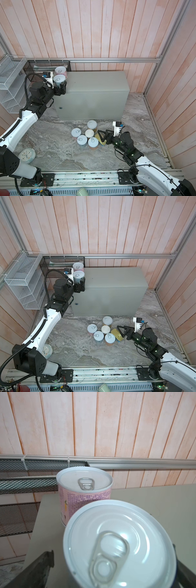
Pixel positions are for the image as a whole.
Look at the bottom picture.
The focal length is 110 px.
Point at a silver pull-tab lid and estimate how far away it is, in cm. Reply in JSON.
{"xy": [120, 545], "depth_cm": 7.5}
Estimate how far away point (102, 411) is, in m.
0.315
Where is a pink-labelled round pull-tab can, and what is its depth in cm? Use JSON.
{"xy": [85, 493], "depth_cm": 12.0}
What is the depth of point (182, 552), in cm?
14.4
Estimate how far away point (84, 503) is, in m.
0.125
